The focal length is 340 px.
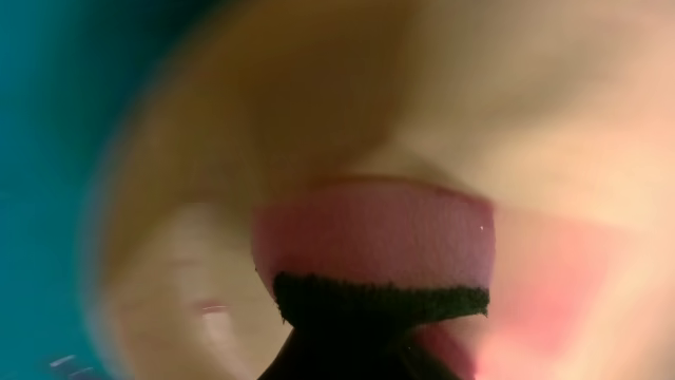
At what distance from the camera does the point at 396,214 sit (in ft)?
0.231

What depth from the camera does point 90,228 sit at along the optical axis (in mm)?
80

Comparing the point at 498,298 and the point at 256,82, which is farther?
the point at 498,298

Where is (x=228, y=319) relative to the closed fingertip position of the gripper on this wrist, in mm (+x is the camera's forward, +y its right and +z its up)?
(1, -30, -3)

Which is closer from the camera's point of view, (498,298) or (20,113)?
(20,113)

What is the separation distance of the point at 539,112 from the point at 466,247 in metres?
0.031

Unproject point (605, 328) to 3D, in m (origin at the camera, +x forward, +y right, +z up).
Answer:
(0.096, 0.076, -0.039)

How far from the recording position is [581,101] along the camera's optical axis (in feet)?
0.209

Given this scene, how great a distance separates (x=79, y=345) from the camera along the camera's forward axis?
101 millimetres

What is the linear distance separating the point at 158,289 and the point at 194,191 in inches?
1.30

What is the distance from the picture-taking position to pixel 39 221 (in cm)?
7.8

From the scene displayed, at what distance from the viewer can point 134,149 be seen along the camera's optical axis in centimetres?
6.9

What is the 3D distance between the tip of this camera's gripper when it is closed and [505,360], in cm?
5.4

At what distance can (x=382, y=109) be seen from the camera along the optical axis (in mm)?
66

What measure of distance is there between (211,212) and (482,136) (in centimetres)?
6.1

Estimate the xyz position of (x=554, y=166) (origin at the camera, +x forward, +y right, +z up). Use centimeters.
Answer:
(7.2, 4.5, 0.5)

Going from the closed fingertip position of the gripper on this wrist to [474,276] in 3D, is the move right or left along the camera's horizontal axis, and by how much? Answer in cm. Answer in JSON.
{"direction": "right", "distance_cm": 3.2}

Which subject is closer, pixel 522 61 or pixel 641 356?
pixel 522 61

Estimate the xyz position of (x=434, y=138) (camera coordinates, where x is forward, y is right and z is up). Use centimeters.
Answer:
(6.9, 1.9, 1.1)

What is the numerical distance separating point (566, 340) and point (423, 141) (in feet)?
0.251

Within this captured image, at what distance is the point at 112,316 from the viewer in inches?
3.67

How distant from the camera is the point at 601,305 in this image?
0.301 feet
